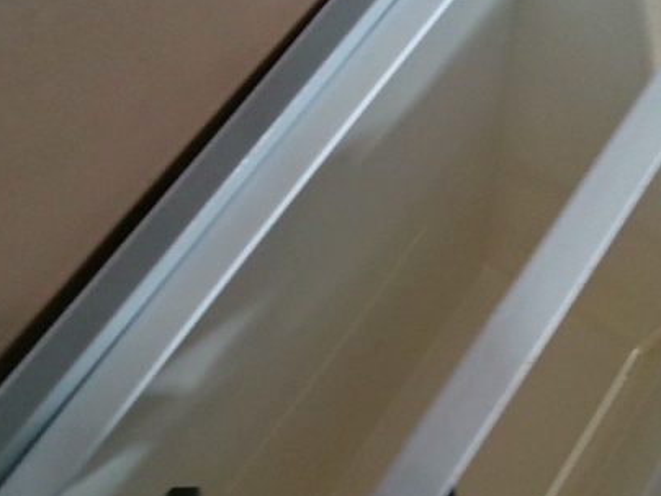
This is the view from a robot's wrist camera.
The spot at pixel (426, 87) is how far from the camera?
8.2 in
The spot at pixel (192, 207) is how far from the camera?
5.6 in
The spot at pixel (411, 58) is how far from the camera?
7.3 in
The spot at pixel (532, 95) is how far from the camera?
10.5 in
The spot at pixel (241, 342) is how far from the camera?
7.7 in
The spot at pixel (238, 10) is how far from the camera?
5.6 in
